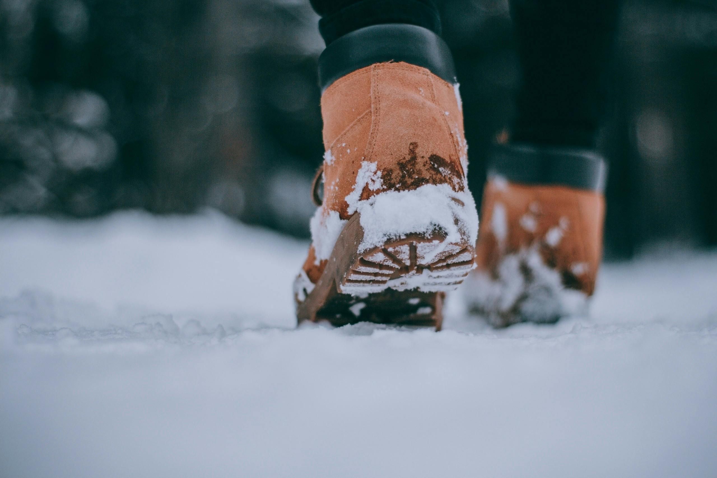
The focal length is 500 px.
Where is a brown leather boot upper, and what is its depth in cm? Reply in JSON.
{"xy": [383, 144], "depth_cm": 35.2}
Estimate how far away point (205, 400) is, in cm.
26.9
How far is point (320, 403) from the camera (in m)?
0.270
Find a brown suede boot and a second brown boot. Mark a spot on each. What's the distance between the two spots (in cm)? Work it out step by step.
Brown suede boot: at (388, 201), depth ≈ 33.2 cm
Second brown boot: at (538, 235), depth ≈ 51.2 cm
Difference in the image plane ≈ 16.4 cm
Depth difference = 51.2 - 33.2 = 18.0 cm
Distance = √(difference in the image plane² + depth difference²) = √(16.4² + 18.0²) = 24.4 cm
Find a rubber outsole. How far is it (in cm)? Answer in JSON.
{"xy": [387, 280], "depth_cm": 35.3}
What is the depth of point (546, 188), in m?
0.515
